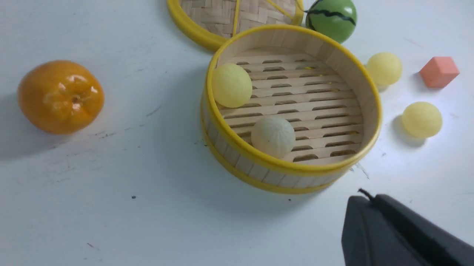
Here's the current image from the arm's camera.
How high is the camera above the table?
About 365 mm.
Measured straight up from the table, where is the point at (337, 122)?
About 26 mm.
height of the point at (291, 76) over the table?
About 26 mm.
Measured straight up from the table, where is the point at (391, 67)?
About 37 mm.
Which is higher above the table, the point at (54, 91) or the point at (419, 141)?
The point at (54, 91).
